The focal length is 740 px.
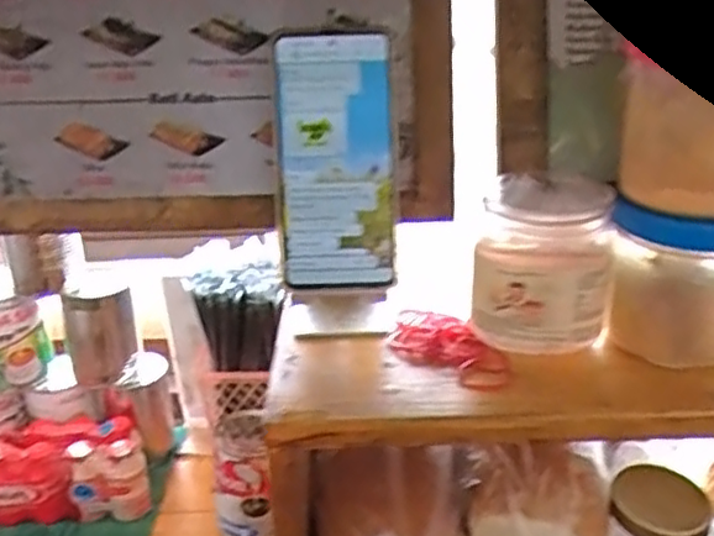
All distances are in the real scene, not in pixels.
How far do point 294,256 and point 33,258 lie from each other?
1.085 feet

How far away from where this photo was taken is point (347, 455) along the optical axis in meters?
0.498

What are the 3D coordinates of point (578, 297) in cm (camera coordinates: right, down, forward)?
(12.6, 1.7, 42.2)

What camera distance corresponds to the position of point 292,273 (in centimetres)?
45.8

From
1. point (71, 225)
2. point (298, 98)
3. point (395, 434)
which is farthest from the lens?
point (71, 225)

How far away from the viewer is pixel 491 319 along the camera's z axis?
0.440 meters

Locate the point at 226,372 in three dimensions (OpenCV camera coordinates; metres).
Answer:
(-0.121, 0.097, 0.687)

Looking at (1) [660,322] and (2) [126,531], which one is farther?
(2) [126,531]

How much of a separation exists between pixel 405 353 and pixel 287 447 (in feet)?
0.328

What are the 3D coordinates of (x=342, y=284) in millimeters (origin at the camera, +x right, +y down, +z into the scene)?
(-9, 10, 461)

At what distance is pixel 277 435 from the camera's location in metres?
0.394

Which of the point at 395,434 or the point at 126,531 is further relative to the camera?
the point at 126,531

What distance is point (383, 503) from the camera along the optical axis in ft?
1.529

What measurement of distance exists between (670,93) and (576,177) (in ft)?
0.344

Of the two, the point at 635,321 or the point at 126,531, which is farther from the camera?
the point at 126,531

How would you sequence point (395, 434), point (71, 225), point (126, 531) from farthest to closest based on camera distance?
point (126, 531) → point (71, 225) → point (395, 434)

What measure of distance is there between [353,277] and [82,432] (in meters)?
0.417

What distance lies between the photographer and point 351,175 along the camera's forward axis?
1.483ft

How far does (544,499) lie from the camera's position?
1.498 ft

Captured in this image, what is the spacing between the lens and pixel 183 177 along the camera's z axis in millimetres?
477

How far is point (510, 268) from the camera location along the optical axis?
1.383ft

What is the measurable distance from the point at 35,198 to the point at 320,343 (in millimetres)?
208

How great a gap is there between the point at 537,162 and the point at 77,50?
11.99 inches
